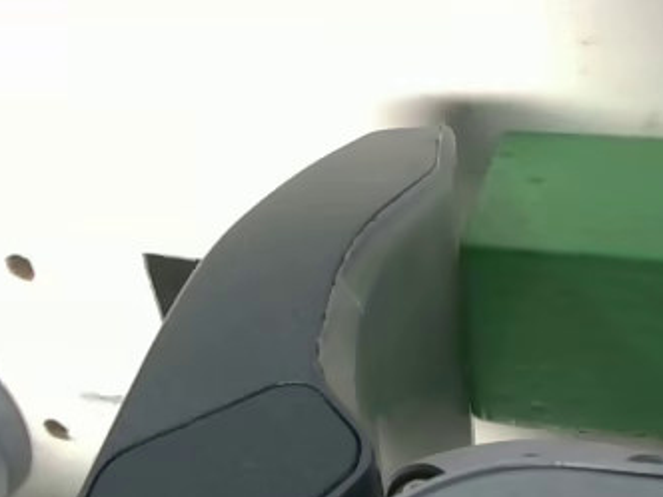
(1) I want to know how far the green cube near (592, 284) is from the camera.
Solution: 115 millimeters.
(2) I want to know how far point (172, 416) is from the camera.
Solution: 77 millimeters.
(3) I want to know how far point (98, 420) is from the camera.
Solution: 255 millimeters.
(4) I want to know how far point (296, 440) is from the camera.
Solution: 72 millimeters.
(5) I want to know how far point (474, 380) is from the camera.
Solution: 131 millimeters.
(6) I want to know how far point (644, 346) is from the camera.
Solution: 117 millimeters.
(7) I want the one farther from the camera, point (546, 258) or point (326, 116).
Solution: Point (326, 116).
